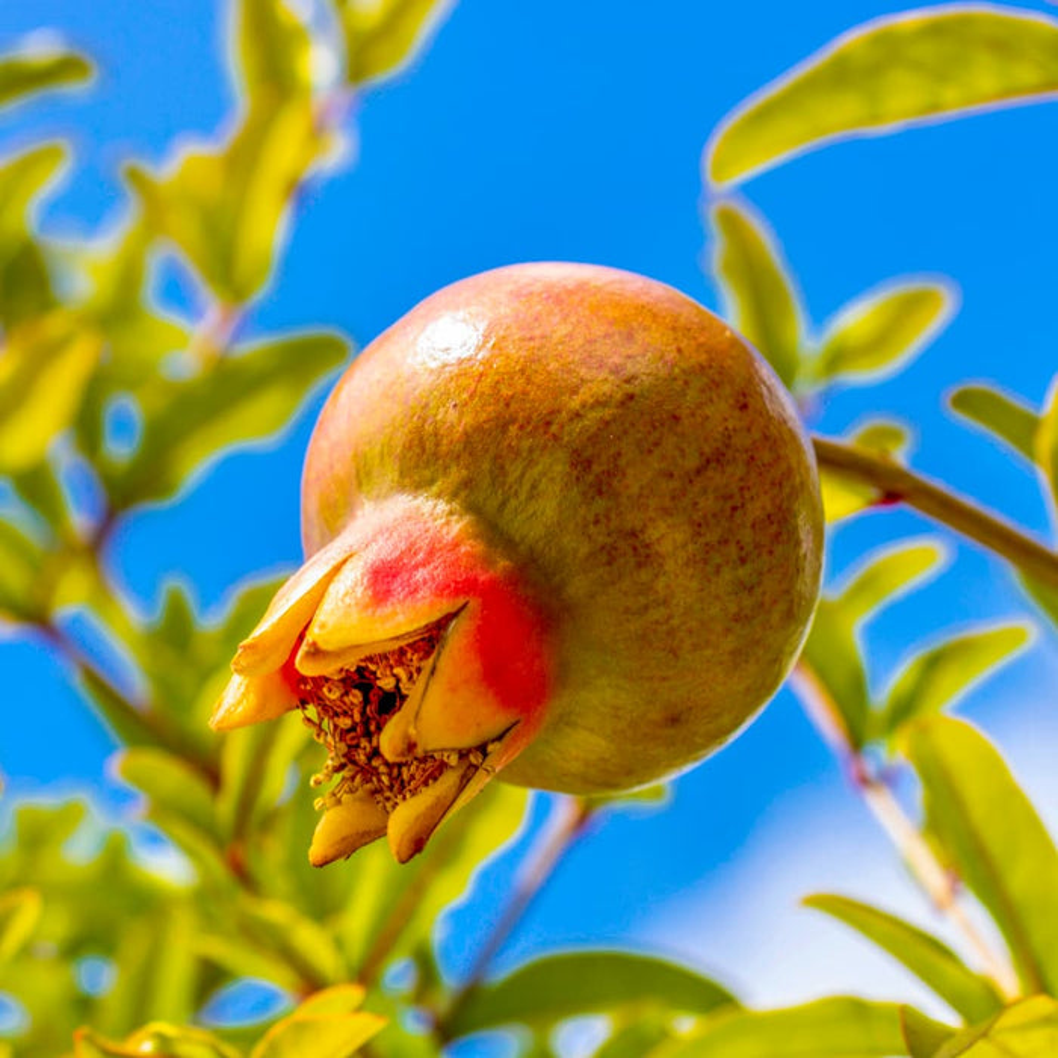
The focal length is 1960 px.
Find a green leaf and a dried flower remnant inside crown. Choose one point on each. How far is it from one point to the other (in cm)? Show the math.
Green leaf: at (588, 990), depth ≈ 30.8 cm
Dried flower remnant inside crown: at (365, 720), depth ≈ 21.2 cm
Difference in the image plane ≈ 5.8 cm
Depth difference = 30.8 − 21.2 = 9.6 cm
Straight-line distance = √(difference in the image plane² + depth difference²) = √(5.8² + 9.6²) = 11.2 cm
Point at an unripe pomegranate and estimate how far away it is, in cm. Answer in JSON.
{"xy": [538, 550], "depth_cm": 20.7}
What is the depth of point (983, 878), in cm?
24.9
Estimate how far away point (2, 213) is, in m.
0.377
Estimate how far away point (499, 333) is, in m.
0.208
